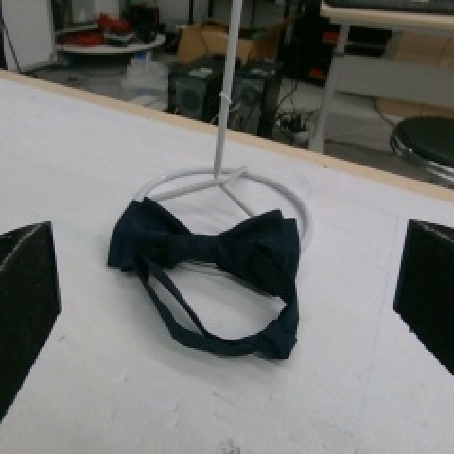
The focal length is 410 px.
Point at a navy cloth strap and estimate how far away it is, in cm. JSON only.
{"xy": [254, 250], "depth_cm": 24.2}
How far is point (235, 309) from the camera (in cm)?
24.0
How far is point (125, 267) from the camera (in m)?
0.26
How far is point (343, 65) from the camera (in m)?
1.61
